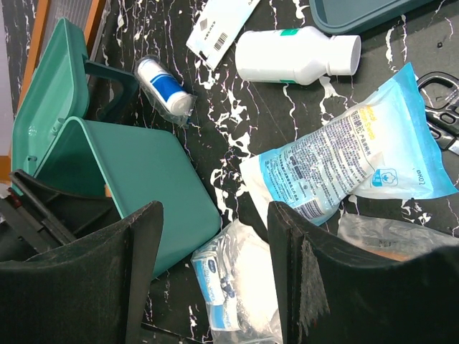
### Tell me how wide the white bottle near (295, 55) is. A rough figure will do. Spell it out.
Four centimetres.

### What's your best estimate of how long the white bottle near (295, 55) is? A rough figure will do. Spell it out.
Ten centimetres.

